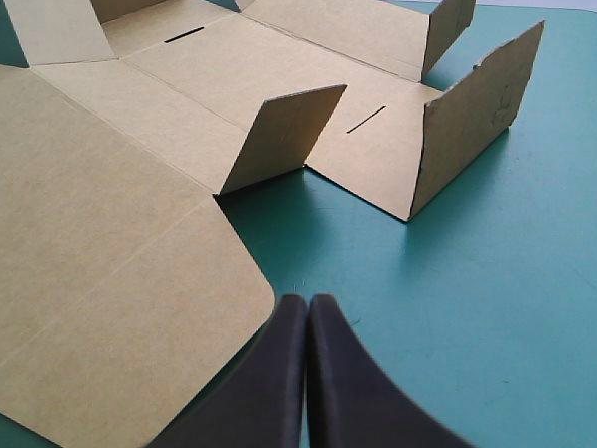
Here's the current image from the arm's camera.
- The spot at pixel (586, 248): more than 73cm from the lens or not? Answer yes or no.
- no
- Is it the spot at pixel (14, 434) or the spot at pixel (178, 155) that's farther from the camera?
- the spot at pixel (178, 155)
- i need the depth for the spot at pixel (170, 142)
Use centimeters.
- 43.2cm
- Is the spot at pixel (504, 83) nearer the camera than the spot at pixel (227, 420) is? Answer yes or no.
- no
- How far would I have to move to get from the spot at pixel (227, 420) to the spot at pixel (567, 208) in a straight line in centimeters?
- 38.1cm
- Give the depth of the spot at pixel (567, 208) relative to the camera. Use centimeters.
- 38.2cm
